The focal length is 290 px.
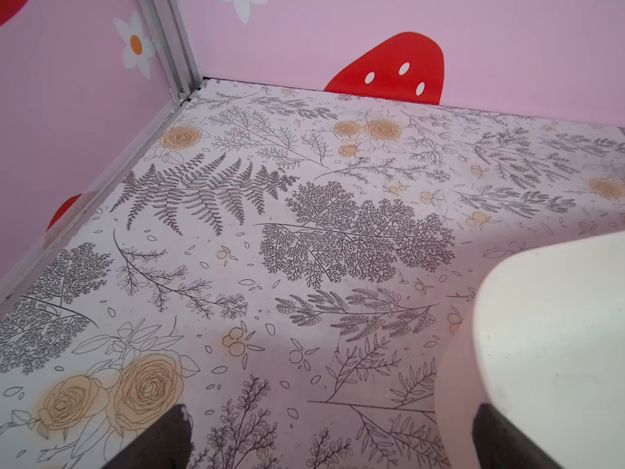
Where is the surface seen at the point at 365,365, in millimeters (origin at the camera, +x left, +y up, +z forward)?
(-32, -73, 167)

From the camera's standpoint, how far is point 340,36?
1.174 ft

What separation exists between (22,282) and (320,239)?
0.212m

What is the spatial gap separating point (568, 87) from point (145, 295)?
49.0 cm

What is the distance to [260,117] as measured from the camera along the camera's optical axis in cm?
34.1

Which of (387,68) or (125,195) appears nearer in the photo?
(125,195)

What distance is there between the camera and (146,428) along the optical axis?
0.512 feet

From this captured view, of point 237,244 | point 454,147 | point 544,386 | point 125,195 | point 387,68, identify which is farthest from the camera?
point 387,68

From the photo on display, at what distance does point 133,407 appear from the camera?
0.535ft

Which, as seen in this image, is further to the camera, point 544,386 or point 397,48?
point 397,48

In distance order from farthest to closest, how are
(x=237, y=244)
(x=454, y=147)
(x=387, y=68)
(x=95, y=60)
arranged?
1. (x=387, y=68)
2. (x=95, y=60)
3. (x=454, y=147)
4. (x=237, y=244)

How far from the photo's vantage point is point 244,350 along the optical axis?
0.584 ft

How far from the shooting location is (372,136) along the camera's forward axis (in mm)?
310

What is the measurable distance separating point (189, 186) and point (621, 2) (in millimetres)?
464

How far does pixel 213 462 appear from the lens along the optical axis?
144mm

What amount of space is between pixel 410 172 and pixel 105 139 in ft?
1.062

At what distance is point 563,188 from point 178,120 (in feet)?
1.298

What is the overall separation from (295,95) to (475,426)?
36.8 cm

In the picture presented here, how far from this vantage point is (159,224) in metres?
0.246

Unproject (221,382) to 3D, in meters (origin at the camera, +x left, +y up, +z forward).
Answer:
(0.052, -0.080, 0.168)

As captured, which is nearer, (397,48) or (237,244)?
(237,244)

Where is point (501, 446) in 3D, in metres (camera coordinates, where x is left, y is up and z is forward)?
(-0.051, -0.054, 0.072)

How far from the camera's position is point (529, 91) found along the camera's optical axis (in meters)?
0.351
